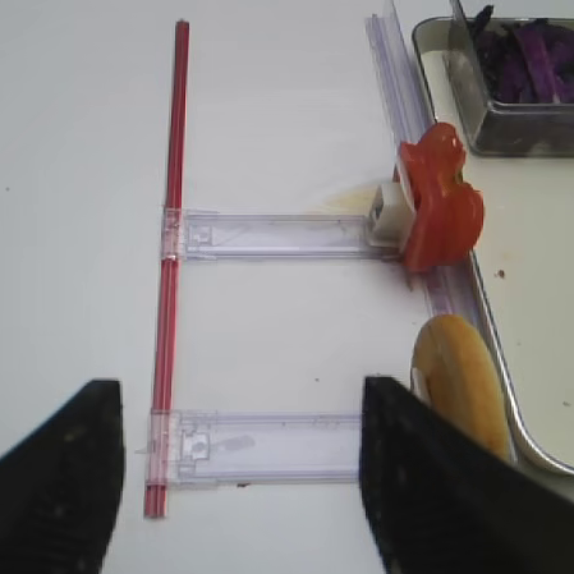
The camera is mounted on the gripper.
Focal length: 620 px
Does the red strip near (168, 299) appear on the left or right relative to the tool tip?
left
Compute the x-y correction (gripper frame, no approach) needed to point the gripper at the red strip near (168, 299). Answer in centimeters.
left: 4.2 and down: 8.2
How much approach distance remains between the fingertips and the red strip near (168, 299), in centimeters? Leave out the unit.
24.8
